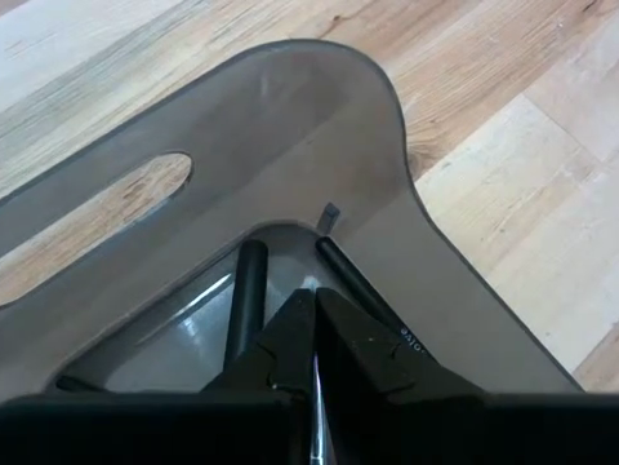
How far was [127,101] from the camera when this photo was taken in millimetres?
169

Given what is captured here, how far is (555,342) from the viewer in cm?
15.8

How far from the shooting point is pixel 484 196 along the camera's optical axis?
0.565 feet

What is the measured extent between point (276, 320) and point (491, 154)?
0.135 metres

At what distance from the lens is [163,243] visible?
0.505ft

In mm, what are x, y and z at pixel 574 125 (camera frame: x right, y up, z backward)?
(113, 45, -186)

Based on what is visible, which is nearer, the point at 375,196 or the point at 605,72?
the point at 375,196

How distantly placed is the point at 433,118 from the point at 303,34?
0.069 m

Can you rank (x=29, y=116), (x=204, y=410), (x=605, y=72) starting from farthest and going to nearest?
(x=605, y=72) > (x=29, y=116) > (x=204, y=410)

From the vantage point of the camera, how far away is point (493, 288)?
16.1 centimetres

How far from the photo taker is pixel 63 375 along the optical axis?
0.448ft

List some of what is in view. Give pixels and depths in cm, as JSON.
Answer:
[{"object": "grey tray", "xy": [290, 154], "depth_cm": 16.7}]

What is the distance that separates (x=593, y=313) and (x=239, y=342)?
13.2cm

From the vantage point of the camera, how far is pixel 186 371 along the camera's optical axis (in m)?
0.142

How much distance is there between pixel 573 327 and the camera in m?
0.160

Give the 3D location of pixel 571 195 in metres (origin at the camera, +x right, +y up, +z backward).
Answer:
(0.106, 0.015, -0.176)

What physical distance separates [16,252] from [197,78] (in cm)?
10.0

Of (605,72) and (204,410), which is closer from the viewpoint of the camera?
(204,410)
